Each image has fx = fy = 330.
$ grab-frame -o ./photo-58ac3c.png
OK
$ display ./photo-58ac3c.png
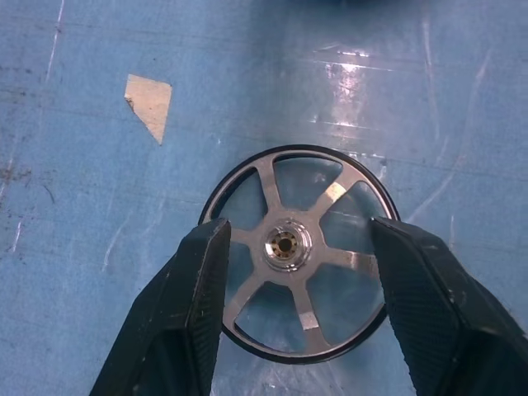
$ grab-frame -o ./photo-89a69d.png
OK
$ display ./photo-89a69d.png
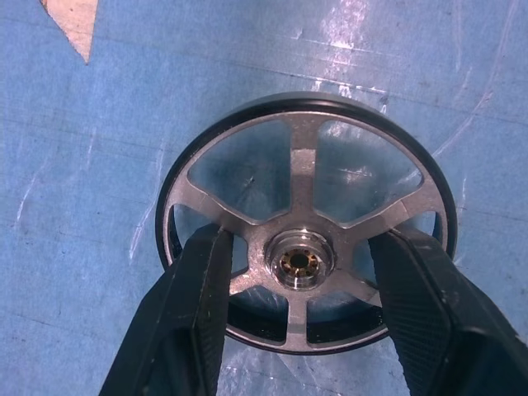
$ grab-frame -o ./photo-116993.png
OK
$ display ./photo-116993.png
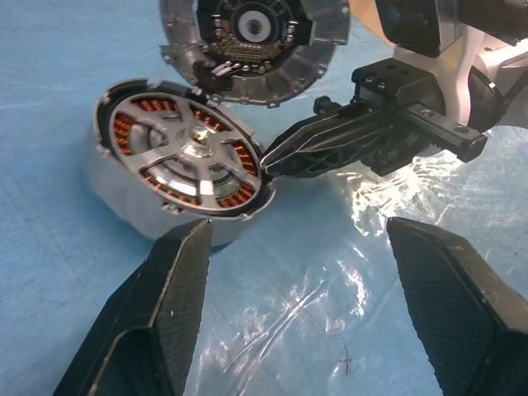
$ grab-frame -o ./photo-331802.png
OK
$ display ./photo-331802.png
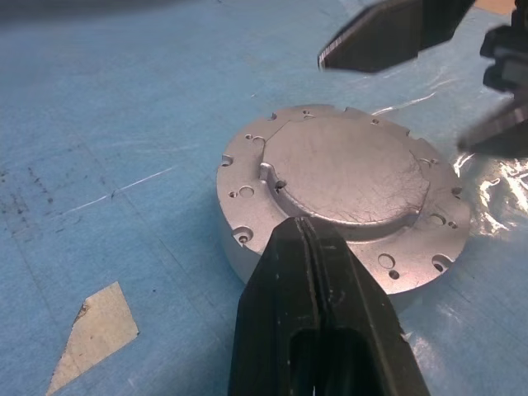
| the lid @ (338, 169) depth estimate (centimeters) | 12.2 |
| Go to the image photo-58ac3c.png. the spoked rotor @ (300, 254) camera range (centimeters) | 12.7 |
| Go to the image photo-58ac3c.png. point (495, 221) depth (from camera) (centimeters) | 14.0 |
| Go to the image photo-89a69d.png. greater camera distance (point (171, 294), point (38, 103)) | point (38, 103) |
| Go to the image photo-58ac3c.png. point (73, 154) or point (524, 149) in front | point (524, 149) |
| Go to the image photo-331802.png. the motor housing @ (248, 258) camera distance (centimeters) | 11.0 |
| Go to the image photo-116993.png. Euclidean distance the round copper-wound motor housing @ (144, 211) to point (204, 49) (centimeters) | 8.7 |
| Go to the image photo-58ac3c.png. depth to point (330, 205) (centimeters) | 13.3 |
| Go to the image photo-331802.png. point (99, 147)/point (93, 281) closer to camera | point (93, 281) |
